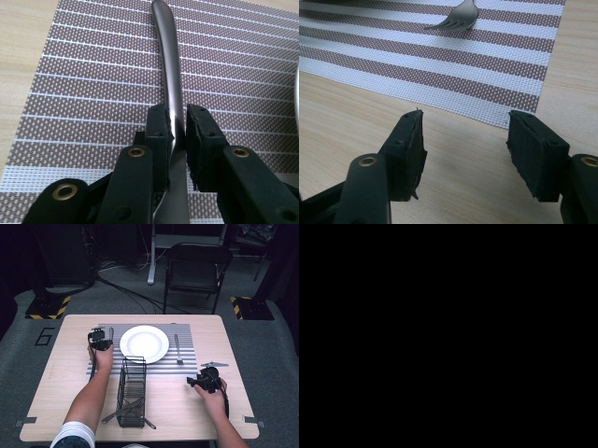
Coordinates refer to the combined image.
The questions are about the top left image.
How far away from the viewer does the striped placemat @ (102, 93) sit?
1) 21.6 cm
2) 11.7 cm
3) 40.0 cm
2) 11.7 cm

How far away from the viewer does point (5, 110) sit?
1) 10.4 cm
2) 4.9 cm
1) 10.4 cm

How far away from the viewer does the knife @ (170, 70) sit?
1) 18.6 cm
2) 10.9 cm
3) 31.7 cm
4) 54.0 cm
2) 10.9 cm

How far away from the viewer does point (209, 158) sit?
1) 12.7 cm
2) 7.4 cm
2) 7.4 cm

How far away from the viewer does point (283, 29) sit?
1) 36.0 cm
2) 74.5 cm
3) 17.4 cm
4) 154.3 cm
3) 17.4 cm

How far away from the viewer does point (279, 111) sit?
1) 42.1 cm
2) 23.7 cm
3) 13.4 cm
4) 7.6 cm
3) 13.4 cm

